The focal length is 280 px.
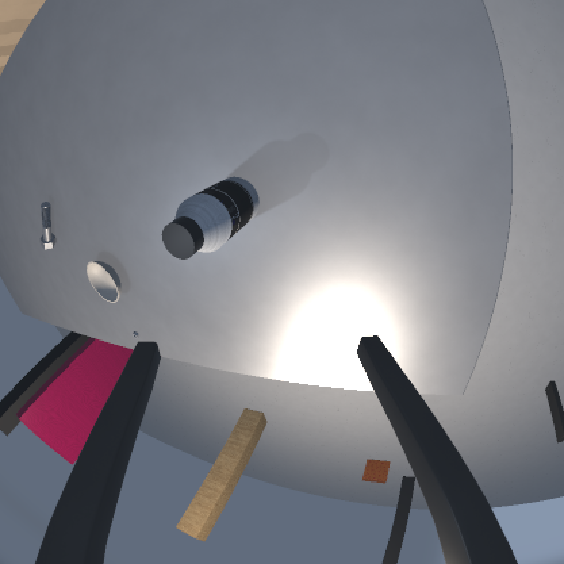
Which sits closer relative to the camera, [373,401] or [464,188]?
[464,188]

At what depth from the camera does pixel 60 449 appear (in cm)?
114.1

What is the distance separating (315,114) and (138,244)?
288mm

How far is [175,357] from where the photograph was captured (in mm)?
487

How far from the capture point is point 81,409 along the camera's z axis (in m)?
1.36

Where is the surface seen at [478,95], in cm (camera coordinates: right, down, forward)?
(15.9, -14.3, 14.5)

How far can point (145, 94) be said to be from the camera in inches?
8.80

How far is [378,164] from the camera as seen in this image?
20.8 cm

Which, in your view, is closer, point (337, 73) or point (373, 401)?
point (337, 73)

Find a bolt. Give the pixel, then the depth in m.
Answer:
(46, 225), 0.382 m

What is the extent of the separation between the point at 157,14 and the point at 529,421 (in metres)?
2.68

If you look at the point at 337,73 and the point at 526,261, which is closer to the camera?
the point at 337,73

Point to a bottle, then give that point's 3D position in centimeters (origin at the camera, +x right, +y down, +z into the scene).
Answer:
(211, 218), at (-5.2, -4.8, 19.8)

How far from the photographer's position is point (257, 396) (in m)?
2.14

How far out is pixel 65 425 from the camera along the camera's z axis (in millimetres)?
1224

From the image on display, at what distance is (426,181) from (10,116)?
70.3 cm

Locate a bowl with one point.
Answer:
[104, 282]

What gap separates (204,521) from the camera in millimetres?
1412

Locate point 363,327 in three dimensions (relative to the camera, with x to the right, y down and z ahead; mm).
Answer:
(93, 51, 304)

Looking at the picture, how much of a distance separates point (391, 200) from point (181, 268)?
26.4 cm
